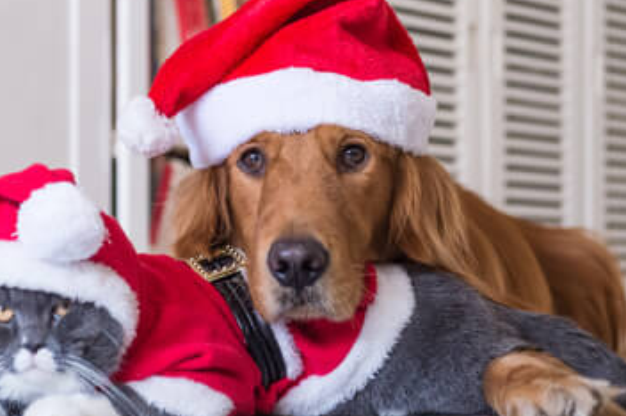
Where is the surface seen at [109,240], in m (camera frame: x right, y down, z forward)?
(-0.22, 0.04, 1.36)

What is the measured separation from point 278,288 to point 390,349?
6.5 inches

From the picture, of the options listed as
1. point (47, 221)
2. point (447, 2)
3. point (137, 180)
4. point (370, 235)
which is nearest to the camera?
point (47, 221)

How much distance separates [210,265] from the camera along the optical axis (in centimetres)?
157

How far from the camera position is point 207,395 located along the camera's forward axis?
1381 mm

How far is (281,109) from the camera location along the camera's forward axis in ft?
4.97

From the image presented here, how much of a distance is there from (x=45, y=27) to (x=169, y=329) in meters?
1.31

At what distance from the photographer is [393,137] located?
5.12 ft

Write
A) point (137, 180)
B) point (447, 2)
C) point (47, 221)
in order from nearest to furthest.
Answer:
point (47, 221) < point (137, 180) < point (447, 2)

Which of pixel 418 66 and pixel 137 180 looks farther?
pixel 137 180

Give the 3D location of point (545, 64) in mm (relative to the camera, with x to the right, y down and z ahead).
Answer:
(647, -399, 3491)

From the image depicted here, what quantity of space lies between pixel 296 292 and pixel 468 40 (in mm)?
2007

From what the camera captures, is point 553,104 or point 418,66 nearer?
point 418,66

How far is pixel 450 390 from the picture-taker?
1.47 meters

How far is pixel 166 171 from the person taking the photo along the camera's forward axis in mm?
2679

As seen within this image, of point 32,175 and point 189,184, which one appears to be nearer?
point 32,175

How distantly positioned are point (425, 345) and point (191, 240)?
1.19ft

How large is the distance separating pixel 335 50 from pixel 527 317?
413 millimetres

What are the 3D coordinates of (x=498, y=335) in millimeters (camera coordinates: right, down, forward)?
(221, 151, 1492)

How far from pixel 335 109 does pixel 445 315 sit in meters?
0.28

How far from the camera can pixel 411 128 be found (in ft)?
5.21

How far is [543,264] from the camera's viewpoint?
7.25 ft

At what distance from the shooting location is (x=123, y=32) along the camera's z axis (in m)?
2.59
